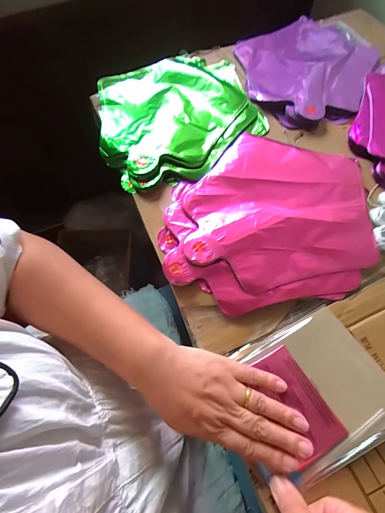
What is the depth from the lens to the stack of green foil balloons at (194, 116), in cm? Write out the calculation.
Opposite edges: (99, 124), (268, 124)
Real size across the line of sight ≈ 27.1 cm
Apparent size = 268 − 99 = 169 px
Focal length ≈ 270 px
Depth = focal length × real size / apparent size = 270 × 27.1 / 169 = 43.3 cm
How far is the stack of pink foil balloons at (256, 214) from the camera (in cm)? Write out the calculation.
Opposite edges: (158, 235), (374, 237)
Real size across the line of sight ≈ 27.9 cm
Apparent size = √((374 − 158)² + (237 − 235)²) = 216 px
Depth = focal length × real size / apparent size = 270 × 27.9 / 216 = 34.9 cm
